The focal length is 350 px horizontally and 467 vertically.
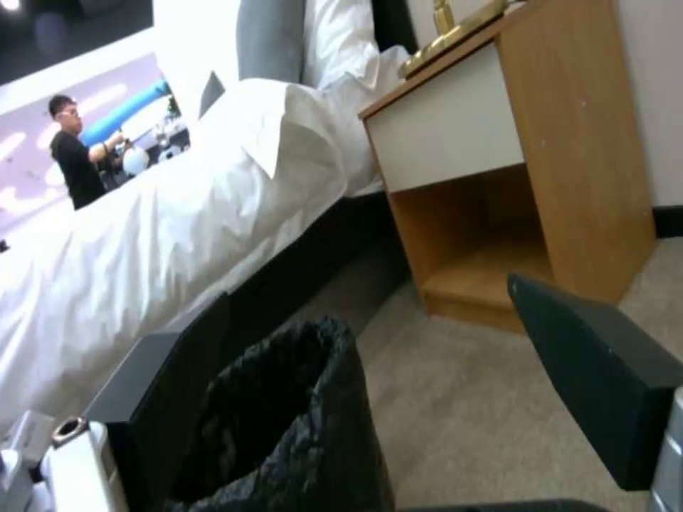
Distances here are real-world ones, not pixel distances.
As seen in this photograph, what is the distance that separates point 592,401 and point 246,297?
0.75 metres

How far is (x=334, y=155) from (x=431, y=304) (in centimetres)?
38.9

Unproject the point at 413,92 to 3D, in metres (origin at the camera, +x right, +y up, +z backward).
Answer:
(0.137, 0.227, -0.667)

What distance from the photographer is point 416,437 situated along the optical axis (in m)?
0.64

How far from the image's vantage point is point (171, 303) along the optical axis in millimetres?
673

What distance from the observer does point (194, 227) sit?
693 mm

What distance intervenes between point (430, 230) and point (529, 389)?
15.93 inches

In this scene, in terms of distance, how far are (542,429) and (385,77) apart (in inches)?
28.82

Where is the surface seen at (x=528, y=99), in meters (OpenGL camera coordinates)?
(0.286, 0.174, -0.533)

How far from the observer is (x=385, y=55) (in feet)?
3.23

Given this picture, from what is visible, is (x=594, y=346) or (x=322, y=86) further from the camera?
(x=322, y=86)

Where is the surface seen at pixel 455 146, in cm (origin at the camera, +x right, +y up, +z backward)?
(20.7, 14.2, -63.3)

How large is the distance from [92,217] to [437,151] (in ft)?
2.15

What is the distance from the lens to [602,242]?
62.0cm

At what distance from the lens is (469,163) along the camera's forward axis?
62.2 centimetres

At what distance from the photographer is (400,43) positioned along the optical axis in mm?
1029

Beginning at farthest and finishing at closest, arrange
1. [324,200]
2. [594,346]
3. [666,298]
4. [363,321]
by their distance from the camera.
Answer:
[363,321]
[324,200]
[666,298]
[594,346]

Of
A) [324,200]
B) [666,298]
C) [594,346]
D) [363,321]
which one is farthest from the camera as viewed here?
[363,321]

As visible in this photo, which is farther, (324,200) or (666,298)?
(324,200)

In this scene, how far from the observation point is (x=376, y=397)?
0.78 metres

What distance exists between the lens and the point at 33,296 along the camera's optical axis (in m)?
0.59

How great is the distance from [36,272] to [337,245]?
1.983ft
